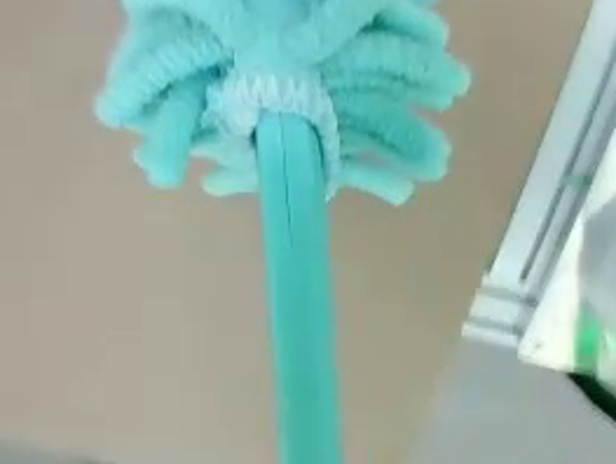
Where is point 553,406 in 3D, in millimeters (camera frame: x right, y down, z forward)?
(474, 327, 1562)

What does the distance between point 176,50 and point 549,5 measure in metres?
0.333

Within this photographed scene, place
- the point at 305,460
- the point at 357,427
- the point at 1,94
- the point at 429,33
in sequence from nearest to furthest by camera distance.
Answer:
the point at 305,460 → the point at 429,33 → the point at 1,94 → the point at 357,427

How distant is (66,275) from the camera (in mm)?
494

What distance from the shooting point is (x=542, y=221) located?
2.035 feet

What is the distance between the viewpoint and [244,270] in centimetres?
49.0

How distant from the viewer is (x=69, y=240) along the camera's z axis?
48.3 centimetres

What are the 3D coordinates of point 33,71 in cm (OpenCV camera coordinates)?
(-14.6, -8.8, 43.7)

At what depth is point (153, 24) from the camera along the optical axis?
0.133 metres

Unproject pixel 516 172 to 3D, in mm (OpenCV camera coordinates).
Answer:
(114, -34, 458)

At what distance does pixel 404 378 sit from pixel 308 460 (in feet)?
1.355

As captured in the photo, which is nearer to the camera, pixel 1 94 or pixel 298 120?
pixel 298 120

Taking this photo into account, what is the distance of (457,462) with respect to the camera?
163.5cm

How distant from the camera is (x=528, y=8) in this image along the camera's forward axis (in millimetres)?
416

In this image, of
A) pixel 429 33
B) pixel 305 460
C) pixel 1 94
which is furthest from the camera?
pixel 1 94

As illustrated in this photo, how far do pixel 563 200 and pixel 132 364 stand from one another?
0.330 m

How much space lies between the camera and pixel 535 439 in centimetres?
160.1

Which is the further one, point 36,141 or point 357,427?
point 357,427

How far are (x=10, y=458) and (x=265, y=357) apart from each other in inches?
55.96

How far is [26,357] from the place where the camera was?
0.522 meters

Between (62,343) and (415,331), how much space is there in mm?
220

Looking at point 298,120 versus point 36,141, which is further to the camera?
point 36,141

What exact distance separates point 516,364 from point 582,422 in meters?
0.211
